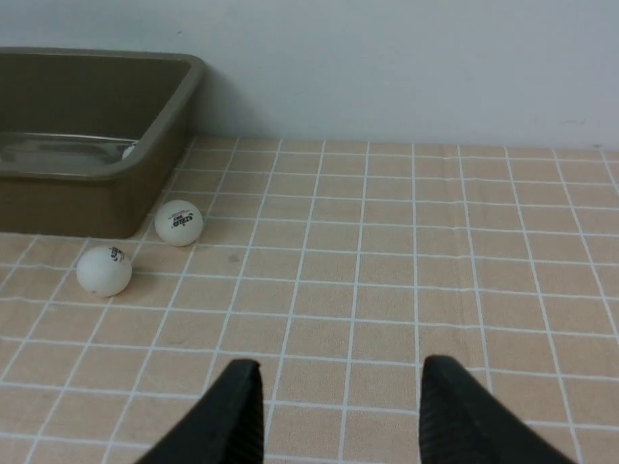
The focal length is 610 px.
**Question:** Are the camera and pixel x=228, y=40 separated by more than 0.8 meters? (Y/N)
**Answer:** N.

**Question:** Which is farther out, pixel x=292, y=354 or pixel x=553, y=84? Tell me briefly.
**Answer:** I think pixel x=553, y=84.

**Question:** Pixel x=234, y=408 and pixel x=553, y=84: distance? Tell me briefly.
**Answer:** It's about 0.592 meters.

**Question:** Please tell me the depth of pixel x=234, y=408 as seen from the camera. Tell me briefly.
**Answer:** 0.093 meters or so.

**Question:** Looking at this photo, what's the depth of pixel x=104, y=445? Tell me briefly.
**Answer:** Somewhere near 0.388 meters.

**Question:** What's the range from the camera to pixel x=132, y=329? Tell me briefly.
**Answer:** About 0.463 meters.

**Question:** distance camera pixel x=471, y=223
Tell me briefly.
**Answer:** 0.548 meters.

